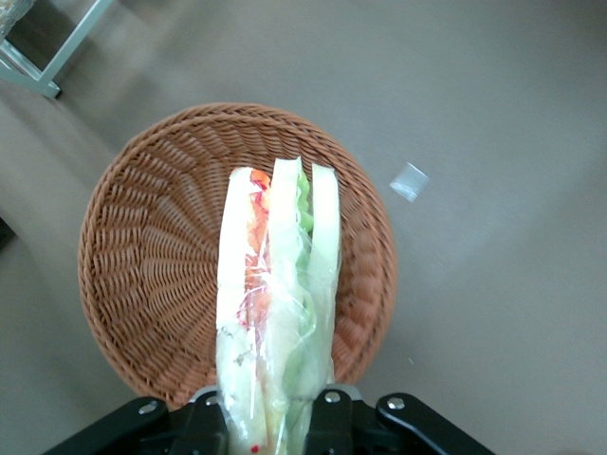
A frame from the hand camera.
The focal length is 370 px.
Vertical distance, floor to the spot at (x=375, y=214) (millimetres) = 58
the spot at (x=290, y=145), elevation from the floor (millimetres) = 38
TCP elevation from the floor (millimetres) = 212
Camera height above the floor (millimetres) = 371
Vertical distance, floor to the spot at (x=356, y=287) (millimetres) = 24
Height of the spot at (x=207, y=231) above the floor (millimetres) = 19
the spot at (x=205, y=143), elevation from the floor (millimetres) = 31
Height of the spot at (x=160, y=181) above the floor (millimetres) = 20
